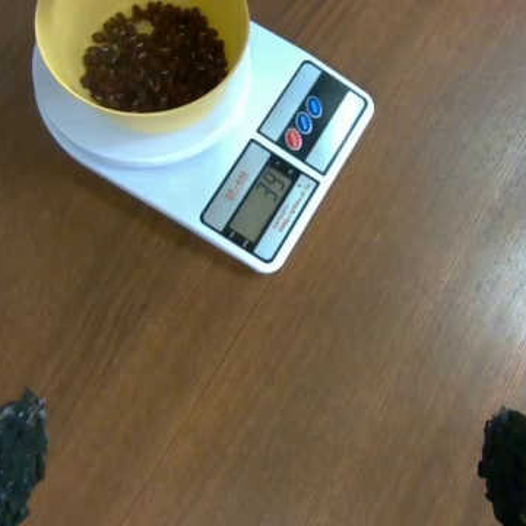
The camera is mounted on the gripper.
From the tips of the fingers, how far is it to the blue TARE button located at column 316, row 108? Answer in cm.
28 cm

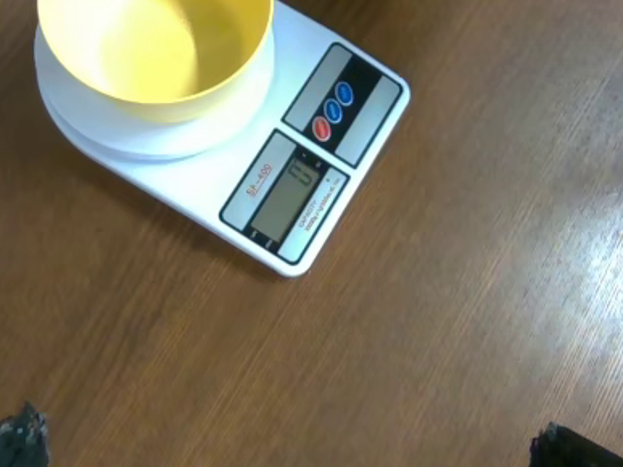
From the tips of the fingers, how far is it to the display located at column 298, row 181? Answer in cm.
24 cm

